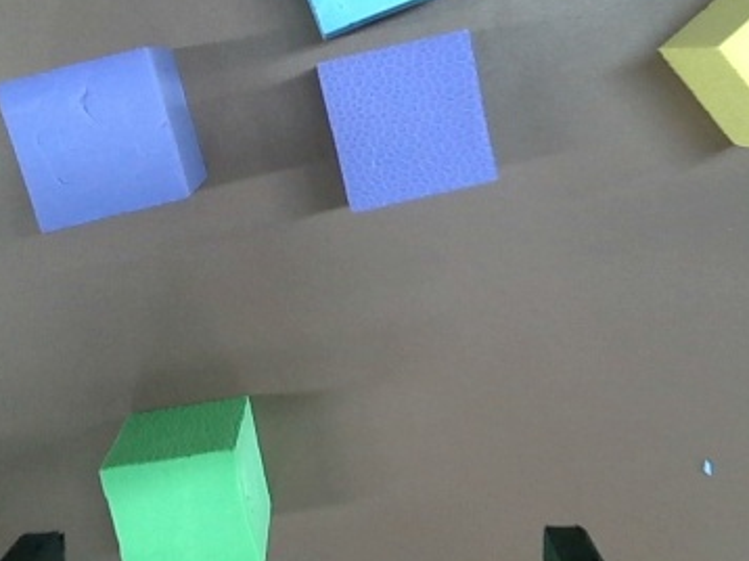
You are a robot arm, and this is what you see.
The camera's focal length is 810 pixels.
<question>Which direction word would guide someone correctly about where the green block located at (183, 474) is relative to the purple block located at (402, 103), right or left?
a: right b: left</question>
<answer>b</answer>
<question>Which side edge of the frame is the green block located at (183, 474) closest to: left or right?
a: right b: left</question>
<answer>b</answer>
